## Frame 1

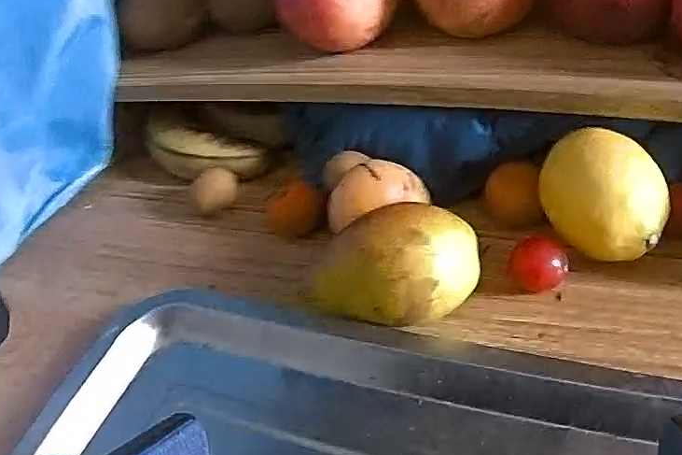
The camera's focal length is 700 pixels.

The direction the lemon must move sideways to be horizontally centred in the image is left.
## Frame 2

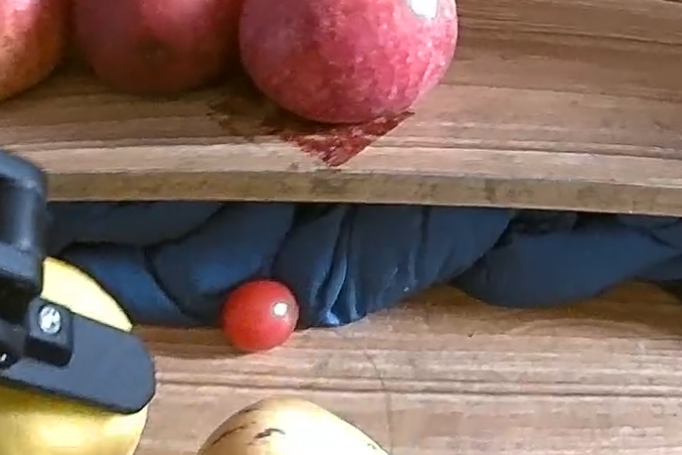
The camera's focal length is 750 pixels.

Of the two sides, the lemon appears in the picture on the left.
